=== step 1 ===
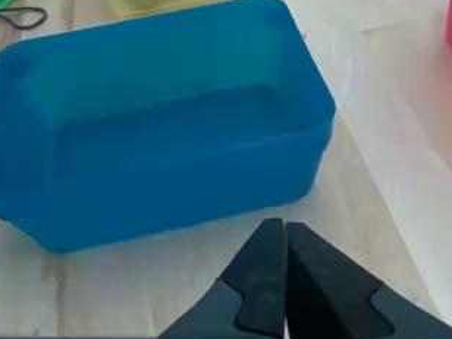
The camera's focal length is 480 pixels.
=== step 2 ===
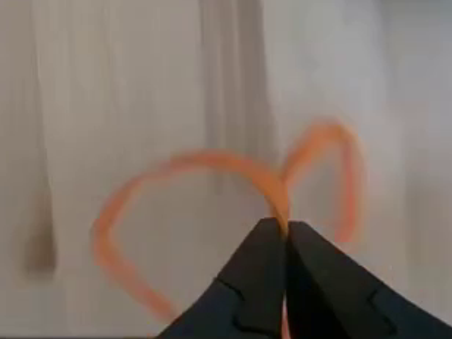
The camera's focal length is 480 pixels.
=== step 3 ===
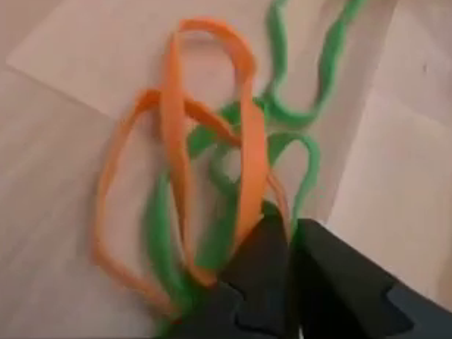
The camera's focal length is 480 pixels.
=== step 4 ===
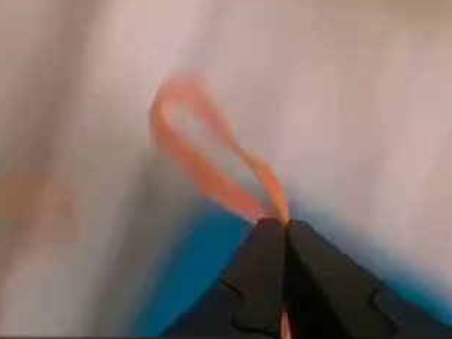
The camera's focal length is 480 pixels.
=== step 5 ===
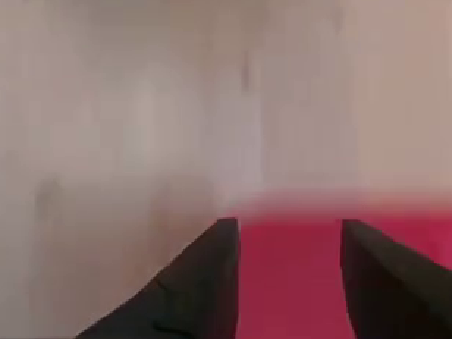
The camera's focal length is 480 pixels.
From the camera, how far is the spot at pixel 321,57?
22.0 centimetres or so.
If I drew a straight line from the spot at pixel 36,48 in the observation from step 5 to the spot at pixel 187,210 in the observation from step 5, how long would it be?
Estimated: 9.4 centimetres.
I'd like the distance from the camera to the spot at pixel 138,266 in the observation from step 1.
27.2 centimetres, roughly.
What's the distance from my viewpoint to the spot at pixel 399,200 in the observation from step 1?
The depth is 28.0 centimetres.
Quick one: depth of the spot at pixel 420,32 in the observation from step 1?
Depth: 37.3 centimetres.
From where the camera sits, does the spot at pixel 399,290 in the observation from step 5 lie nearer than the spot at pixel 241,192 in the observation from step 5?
yes
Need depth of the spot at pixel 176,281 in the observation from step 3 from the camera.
Estimated at 10.6 centimetres.
